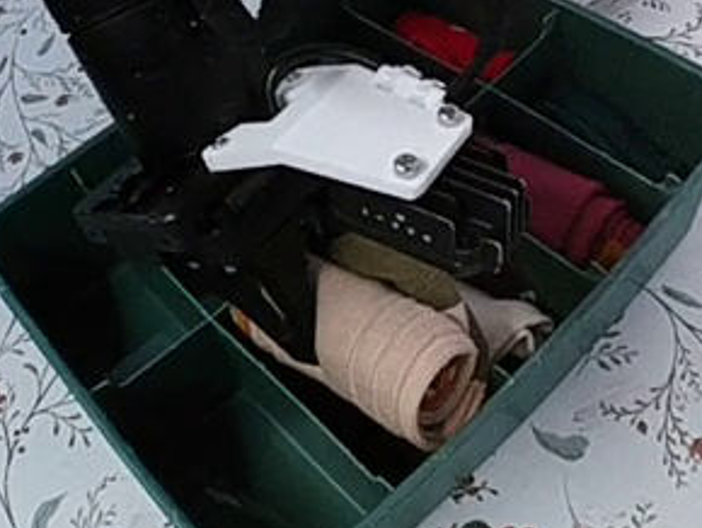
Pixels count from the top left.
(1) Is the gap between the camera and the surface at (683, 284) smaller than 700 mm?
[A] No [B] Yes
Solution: [B] Yes
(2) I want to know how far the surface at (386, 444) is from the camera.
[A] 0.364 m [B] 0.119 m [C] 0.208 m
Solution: [A] 0.364 m
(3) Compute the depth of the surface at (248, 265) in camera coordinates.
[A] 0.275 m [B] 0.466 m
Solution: [A] 0.275 m
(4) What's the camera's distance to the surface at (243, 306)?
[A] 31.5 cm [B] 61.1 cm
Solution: [A] 31.5 cm
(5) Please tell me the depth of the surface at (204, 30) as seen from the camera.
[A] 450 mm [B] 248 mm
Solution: [B] 248 mm
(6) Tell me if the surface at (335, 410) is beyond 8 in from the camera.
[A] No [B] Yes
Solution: [B] Yes
